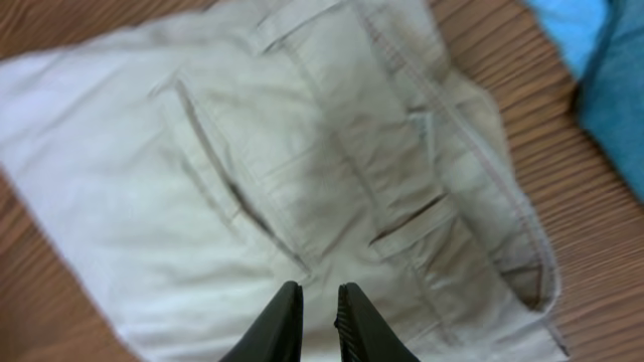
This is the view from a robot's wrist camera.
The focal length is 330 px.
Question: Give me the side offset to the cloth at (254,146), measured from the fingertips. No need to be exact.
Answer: Left by 0.04 metres

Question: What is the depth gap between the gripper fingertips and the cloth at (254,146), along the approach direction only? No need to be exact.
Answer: Approx. 0.12 metres

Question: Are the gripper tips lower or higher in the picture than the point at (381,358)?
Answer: Higher

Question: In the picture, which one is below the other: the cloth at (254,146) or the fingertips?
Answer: The fingertips

